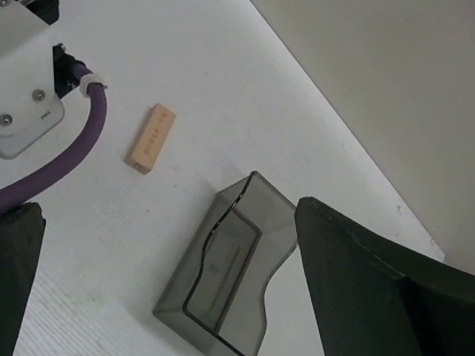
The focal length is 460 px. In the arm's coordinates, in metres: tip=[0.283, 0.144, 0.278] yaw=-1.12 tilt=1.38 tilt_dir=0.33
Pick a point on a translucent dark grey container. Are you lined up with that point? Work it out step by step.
Translucent dark grey container: at (211, 302)
Going straight down, the gripper lands at: (2, 308)
Offset right in the image: about 0.193 m
Offset up in the image: about 0.019 m
Image right, in the arm's axes = (cos(yaw), sin(yaw)) = (cos(-1.12), sin(-1.12)) = (0.436, -0.900)
Image up, in the arm's axes = (-sin(yaw), cos(yaw)) = (0.900, 0.436)
Move = offset right * image right + offset up * image up = 0.193 * (0.436, -0.900) + 0.019 * (0.900, 0.436) = (0.101, -0.165) m
Target = tip + move = (0.283, 0.144) + (0.101, -0.165) = (0.384, -0.021) m
Distance to move = sqrt(0.101^2 + (-0.165)^2) = 0.193 m
Lined up (within 0.02 m)? 0.193 >= 0.02, so no
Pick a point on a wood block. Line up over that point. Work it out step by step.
Wood block: at (148, 147)
Going straight down, the gripper lands at: (2, 308)
Offset right in the image: about 0.109 m
Offset up in the image: about 0.158 m
Image right, in the arm's axes = (cos(yaw), sin(yaw)) = (cos(-1.12), sin(-1.12)) = (0.436, -0.900)
Image up, in the arm's axes = (-sin(yaw), cos(yaw)) = (0.900, 0.436)
Move = offset right * image right + offset up * image up = 0.109 * (0.436, -0.900) + 0.158 * (0.900, 0.436) = (0.190, -0.029) m
Target = tip + move = (0.283, 0.144) + (0.190, -0.029) = (0.473, 0.115) m
Distance to move = sqrt(0.190^2 + (-0.029)^2) = 0.192 m
Already lined up (within 0.02 m)? 0.192 >= 0.02, so no
